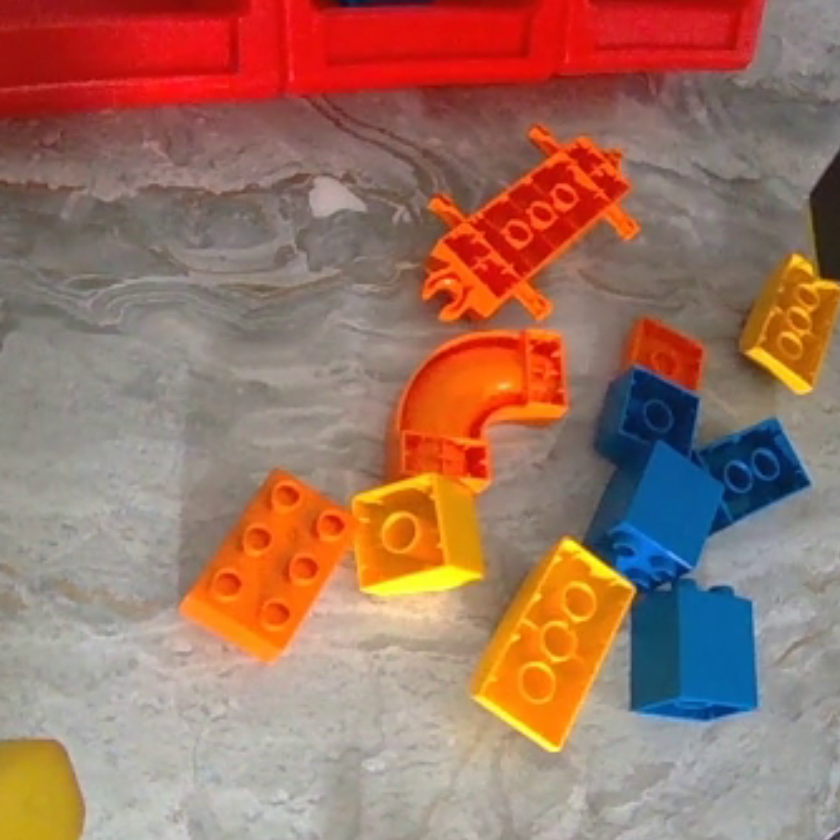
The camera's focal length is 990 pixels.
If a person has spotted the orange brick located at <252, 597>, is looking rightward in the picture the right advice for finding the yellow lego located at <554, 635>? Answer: yes
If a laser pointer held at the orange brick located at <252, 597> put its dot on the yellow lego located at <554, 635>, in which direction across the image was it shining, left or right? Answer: right
